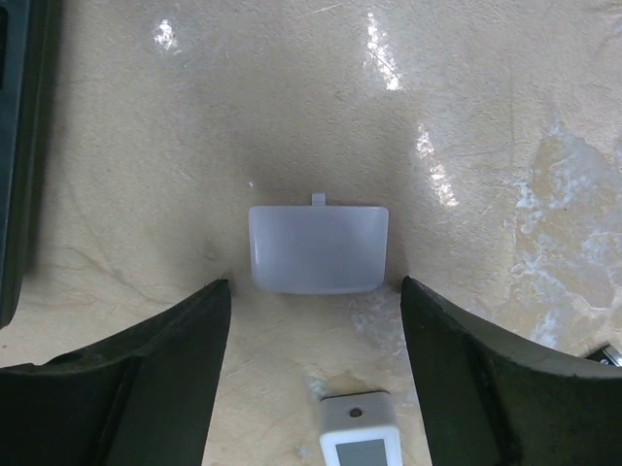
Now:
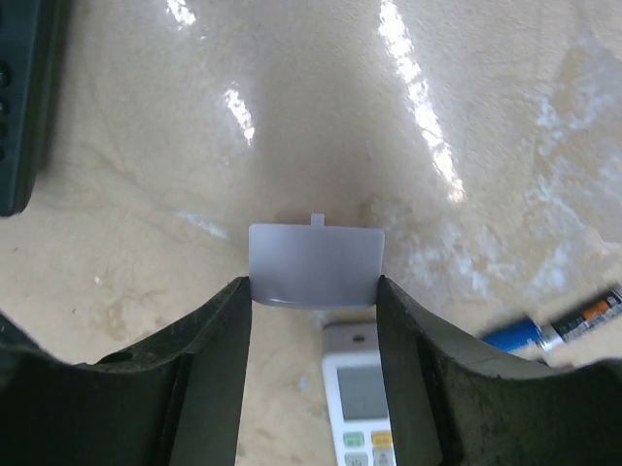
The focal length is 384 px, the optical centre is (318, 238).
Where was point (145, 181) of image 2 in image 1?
[132, 277]
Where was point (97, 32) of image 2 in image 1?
[76, 147]
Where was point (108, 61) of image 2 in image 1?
[88, 172]
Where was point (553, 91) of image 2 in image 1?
[530, 176]
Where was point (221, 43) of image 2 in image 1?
[199, 151]
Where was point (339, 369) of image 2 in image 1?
[338, 445]
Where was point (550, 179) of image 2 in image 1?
[534, 254]
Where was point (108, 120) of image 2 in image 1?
[91, 225]
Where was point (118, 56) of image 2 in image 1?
[97, 168]
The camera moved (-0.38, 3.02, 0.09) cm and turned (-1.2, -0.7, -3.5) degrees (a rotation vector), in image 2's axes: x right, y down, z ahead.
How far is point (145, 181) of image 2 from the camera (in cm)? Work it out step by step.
In image 1: (132, 277)
Lens distortion: small
Without the rotation = (132, 277) rotated by (1.2, 0.7, 3.5) degrees = (136, 258)
Disparity in y = 258 - 181 = 77 px
Pixels from centre = 258 - 238 = 20 px
Depth = (focal length * move down - pixels from centre * move ahead) / disparity = (384 * 3.02 - 20 * 0.09) / 77 = (1159.68 - 1.8) / 77 = 1157.88 / 77 = 15.0 cm
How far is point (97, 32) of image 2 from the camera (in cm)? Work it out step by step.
In image 1: (76, 147)
Lens distortion: small
Without the rotation = (76, 147) rotated by (1.2, 0.7, 3.5) degrees = (87, 125)
Disparity in y = 125 - 32 = 93 px
Pixels from centre = 125 - 238 = -113 px
Depth = (focal length * move down - pixels from centre * move ahead) / disparity = (384 * 3.02 - (-113) * 0.09) / 93 = (1159.68 - (-10.17)) / 93 = 1169.85 / 93 = 12.6 cm
